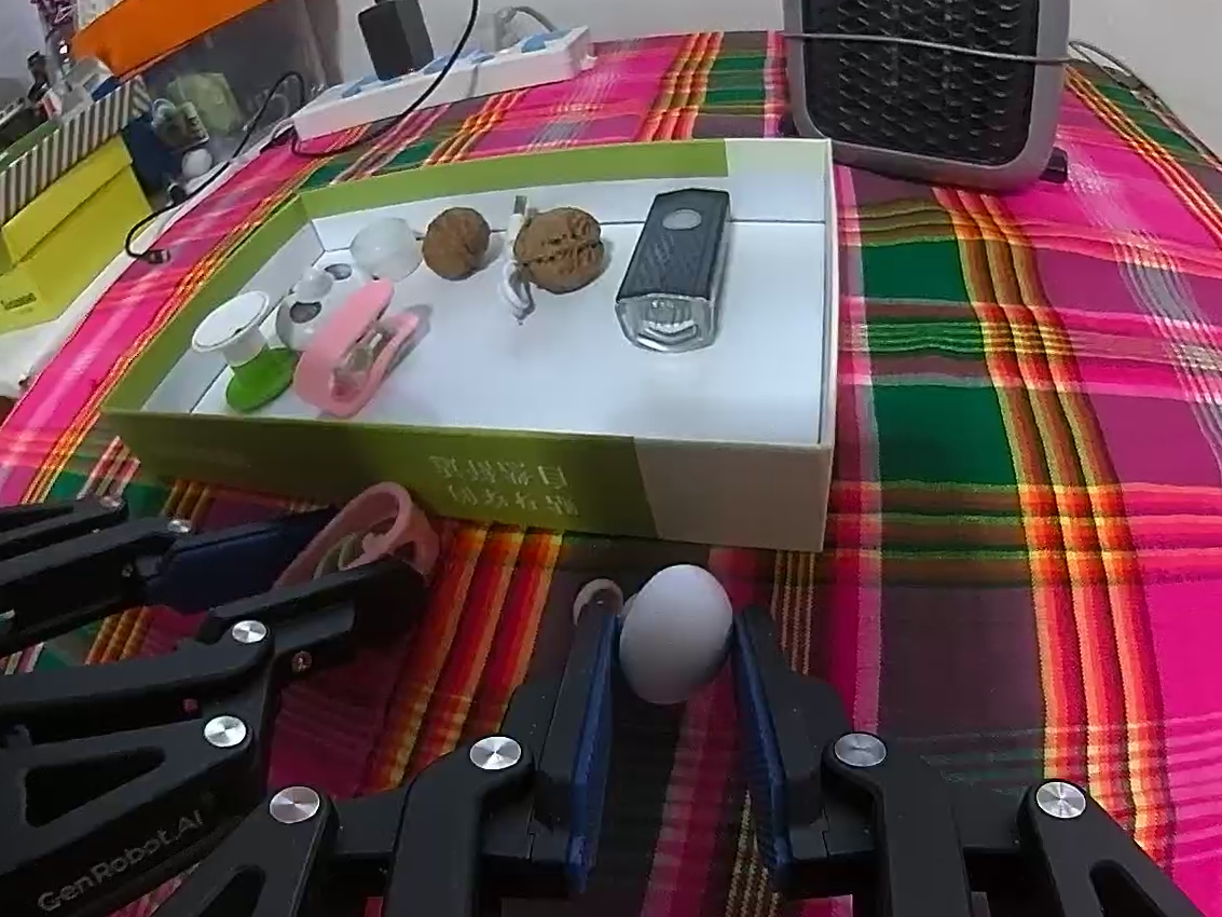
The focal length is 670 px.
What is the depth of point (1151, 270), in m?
0.20
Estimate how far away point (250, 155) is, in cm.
48.4
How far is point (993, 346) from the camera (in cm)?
18.2
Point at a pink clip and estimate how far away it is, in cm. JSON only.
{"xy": [351, 355], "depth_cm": 19.0}
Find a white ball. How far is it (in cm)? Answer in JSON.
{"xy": [674, 632], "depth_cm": 10.8}
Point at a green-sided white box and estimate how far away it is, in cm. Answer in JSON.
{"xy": [704, 448], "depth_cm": 12.4}
